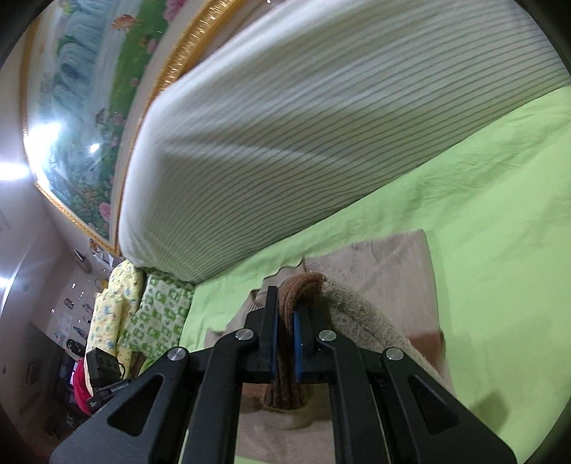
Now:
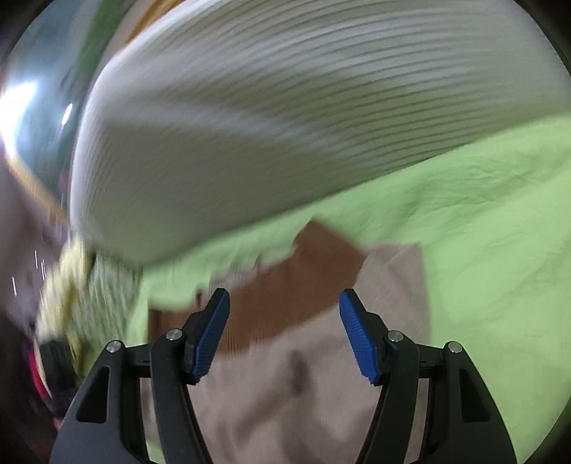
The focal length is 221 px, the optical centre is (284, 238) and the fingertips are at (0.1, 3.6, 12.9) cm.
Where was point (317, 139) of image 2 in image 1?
[335, 161]
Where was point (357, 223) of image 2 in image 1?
[375, 220]
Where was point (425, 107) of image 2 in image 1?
[414, 123]
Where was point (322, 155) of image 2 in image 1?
[341, 173]
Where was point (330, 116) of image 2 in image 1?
[342, 142]
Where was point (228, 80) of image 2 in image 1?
[266, 122]
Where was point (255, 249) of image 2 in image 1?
[299, 250]
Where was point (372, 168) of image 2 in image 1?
[381, 177]
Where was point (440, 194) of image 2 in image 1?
[436, 189]
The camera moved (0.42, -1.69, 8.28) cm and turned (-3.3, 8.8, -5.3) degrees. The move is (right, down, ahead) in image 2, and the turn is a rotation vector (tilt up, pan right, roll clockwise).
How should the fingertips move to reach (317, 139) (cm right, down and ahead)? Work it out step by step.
Match in image 1: (335, 161)
Lens distortion: too large to triangulate
Depth by eye ~ 22.9 cm
Right of the camera ~ 3.7 cm
Down from the camera ~ -11.2 cm
Offset = (right, down, depth) - fingertips = (3.7, -11.2, 22.9) - (0.1, 3.6, 12.9) = (3.6, -14.8, 10.0) cm
Between the fingers? no
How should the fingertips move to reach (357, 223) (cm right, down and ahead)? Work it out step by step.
Match in image 1: (375, 220)
Lens distortion: too large to triangulate
Depth by eye ~ 25.3 cm
Right of the camera ~ 8.7 cm
Down from the camera ~ -1.8 cm
Offset = (right, down, depth) - fingertips = (8.7, -1.8, 25.3) - (0.1, 3.6, 12.9) = (8.6, -5.4, 12.4) cm
Between the fingers? no
